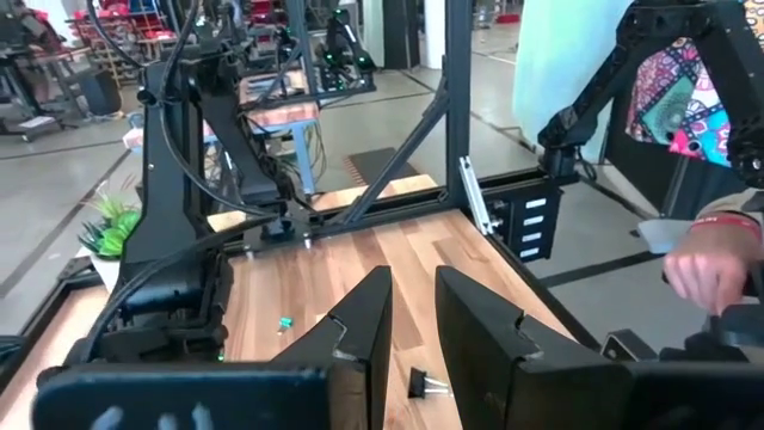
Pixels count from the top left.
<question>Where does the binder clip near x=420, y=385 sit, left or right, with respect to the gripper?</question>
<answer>right</answer>
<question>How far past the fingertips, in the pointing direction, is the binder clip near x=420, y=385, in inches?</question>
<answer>10.2</answer>
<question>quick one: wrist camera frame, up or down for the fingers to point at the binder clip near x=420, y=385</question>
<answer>down</answer>
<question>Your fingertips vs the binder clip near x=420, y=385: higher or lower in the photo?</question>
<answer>higher</answer>
